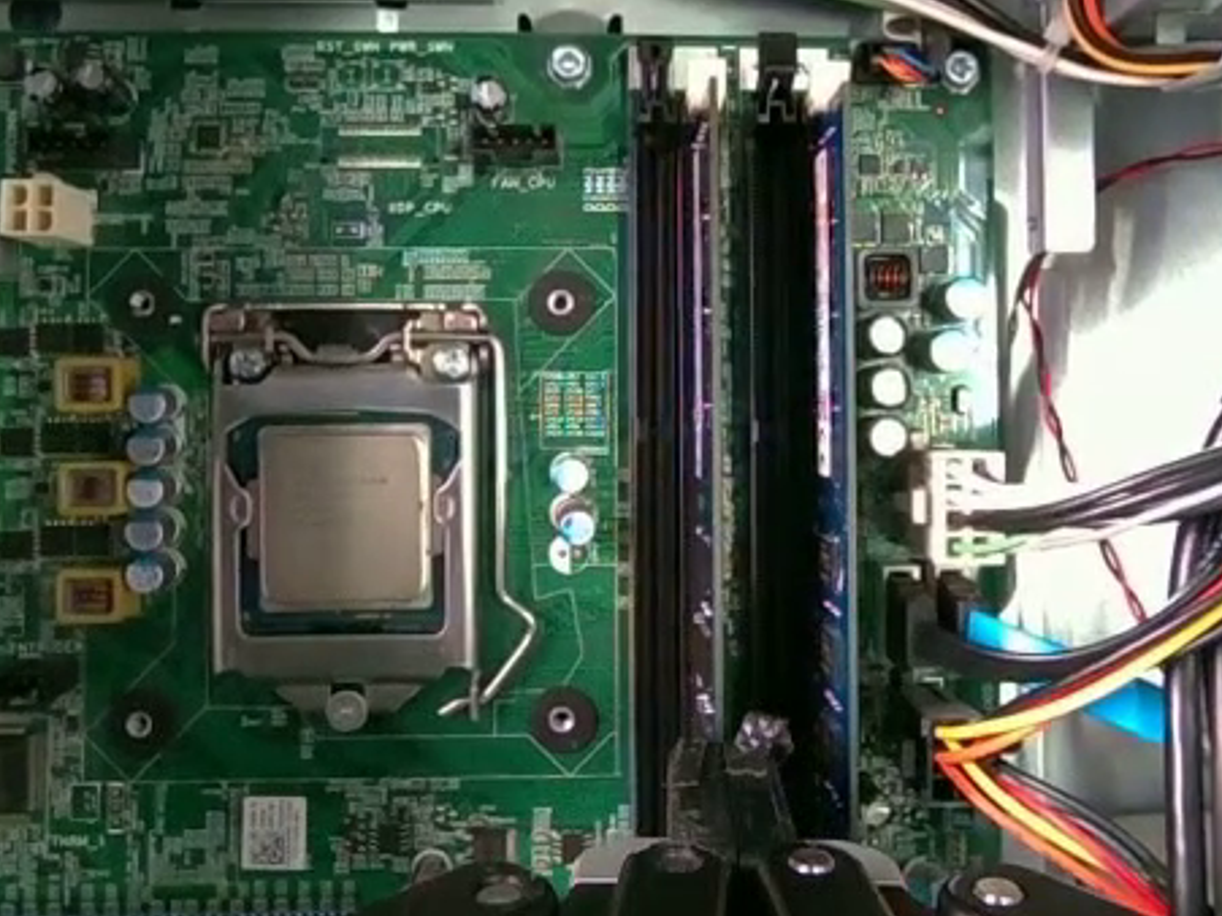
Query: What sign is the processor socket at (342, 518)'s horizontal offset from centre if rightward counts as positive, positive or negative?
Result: Negative.
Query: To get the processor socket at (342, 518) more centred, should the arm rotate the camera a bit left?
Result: Yes.
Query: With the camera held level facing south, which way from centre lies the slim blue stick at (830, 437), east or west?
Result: West.
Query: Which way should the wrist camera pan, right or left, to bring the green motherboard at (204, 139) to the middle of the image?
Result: Left.
